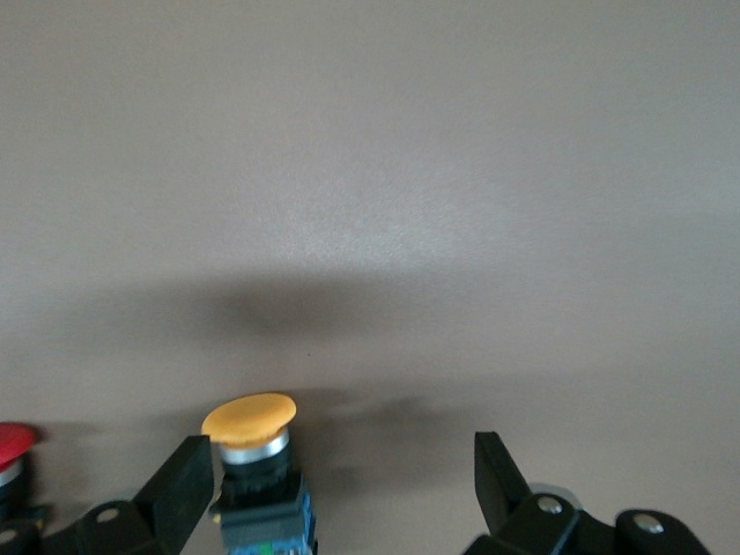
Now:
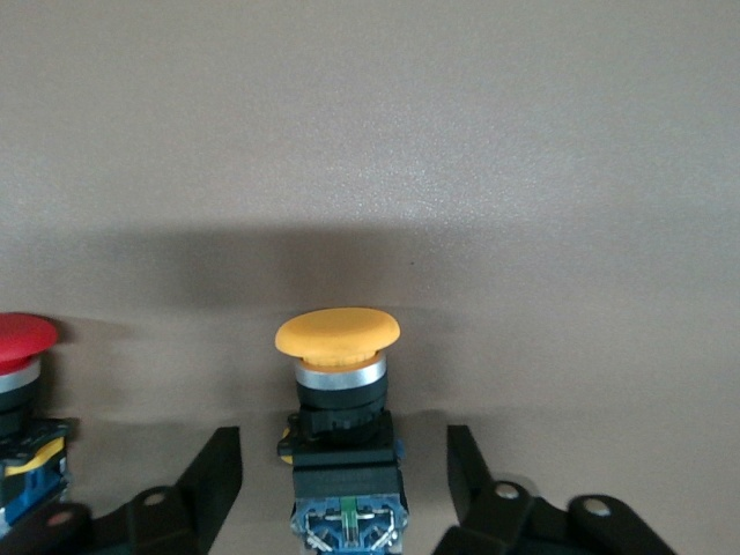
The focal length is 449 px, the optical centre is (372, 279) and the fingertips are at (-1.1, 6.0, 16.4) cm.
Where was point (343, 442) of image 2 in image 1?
[257, 501]
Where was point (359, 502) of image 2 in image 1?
[273, 545]
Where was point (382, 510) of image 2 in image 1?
[292, 550]
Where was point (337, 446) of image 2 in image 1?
[253, 505]
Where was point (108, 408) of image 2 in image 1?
[77, 492]
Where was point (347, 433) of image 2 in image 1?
[260, 494]
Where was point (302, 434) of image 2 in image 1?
[226, 499]
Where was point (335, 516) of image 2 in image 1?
out of view
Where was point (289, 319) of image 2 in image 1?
[214, 409]
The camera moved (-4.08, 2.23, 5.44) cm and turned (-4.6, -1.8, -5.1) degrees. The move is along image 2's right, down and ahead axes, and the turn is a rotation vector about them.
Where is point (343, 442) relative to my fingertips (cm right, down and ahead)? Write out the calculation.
In image 1: (257, 501)
Lens distortion: small
With the camera's turn undone = (257, 501) rotated by (4.6, 1.8, 5.1) degrees = (259, 446)
Shift in x = 259 - 343 = -84 px
Pixels from centre = 259 - 372 = -113 px
Depth = (focal length * move right - pixels from centre * move ahead) / shift = (449 * (-4.08) - (-113) * 5.44) / (-84) = (-1831.92 - (-614.72)) / (-84) = -1217.2 / (-84) = 14.5 cm
Right of the camera = (x - centre x) * depth / focal length = (343 - 372) * 14.5 / 449 = -0.9 cm
Down from the camera = (y - centre y) * depth / focal length = (442 - 279) * 14.5 / 449 = 5.3 cm
Offset = (right, down, depth) - fingertips = (-0.9, 5.3, 14.5) - (-1.1, 6.0, 16.4) = (0.2, -0.7, -1.9) cm
Between the fingers? yes
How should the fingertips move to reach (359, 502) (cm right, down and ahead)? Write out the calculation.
In image 1: (273, 545)
Lens distortion: small
With the camera's turn undone = (273, 545) rotated by (4.6, 1.8, 5.1) degrees = (271, 488)
Shift in x = 271 - 359 = -88 px
Pixels from centre = 271 - 372 = -101 px
Depth = (focal length * move right - pixels from centre * move ahead) / shift = (449 * (-4.08) - (-101) * 5.44) / (-88) = (-1831.92 - (-549.44)) / (-88) = -1282.48 / (-88) = 14.6 cm
Right of the camera = (x - centre x) * depth / focal length = (359 - 372) * 14.6 / 449 = -0.4 cm
Down from the camera = (y - centre y) * depth / focal length = (502 - 279) * 14.6 / 449 = 7.3 cm
Offset = (right, down, depth) - fingertips = (-0.4, 7.3, 14.6) - (-1.1, 6.0, 16.4) = (0.7, 1.3, -1.8) cm
Between the fingers? maybe
